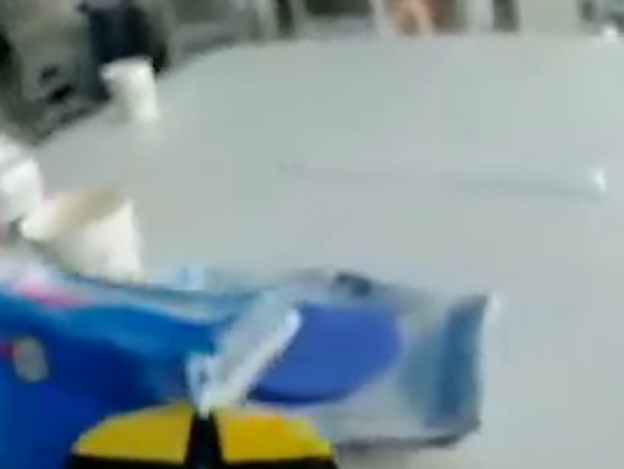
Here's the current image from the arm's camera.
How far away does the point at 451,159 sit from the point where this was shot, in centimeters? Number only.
44.9
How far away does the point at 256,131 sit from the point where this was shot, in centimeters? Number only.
58.0
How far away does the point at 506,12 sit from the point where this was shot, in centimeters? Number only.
261.0
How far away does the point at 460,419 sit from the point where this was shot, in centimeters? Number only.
19.4
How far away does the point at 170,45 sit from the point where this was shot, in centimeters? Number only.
285.8
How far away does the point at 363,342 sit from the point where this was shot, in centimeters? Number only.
26.1
